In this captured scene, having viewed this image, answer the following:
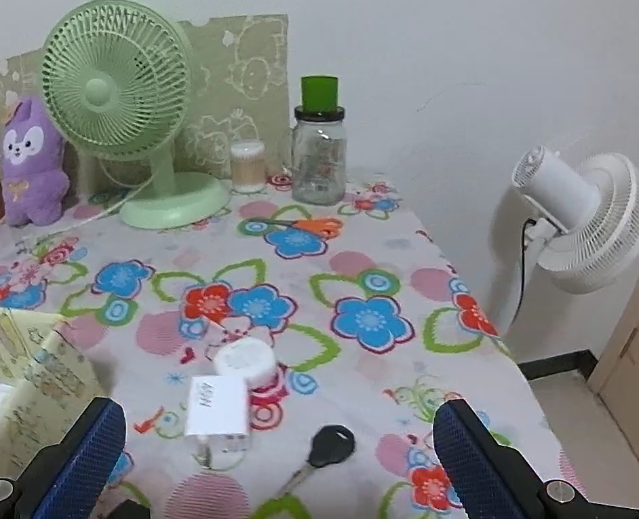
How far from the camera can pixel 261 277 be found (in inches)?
18.28

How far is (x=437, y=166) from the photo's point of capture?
2.560 ft

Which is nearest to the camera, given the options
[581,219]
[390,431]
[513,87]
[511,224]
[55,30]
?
[390,431]

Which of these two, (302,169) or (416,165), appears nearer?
(302,169)

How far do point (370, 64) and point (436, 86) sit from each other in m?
0.130

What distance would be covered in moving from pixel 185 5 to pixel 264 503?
0.675m

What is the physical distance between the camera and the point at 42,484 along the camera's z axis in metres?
0.063

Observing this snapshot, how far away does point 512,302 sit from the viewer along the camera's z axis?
3.303 feet

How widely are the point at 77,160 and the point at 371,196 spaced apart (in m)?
0.520

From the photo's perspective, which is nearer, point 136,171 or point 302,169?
point 302,169

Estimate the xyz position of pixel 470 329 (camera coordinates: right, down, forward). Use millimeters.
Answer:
(153, 68, 398)

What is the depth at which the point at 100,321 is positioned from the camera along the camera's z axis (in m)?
0.389

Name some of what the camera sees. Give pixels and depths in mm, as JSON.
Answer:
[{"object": "pink cloth", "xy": [349, 503], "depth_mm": 245}, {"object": "key", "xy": [325, 451], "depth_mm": 278}]

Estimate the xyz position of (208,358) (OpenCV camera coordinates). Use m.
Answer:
(-0.098, 0.088, 0.355)

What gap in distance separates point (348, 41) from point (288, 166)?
249 mm

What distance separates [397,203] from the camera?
25.06 inches

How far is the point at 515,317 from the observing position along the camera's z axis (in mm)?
1065

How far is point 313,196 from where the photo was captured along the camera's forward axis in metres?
0.618
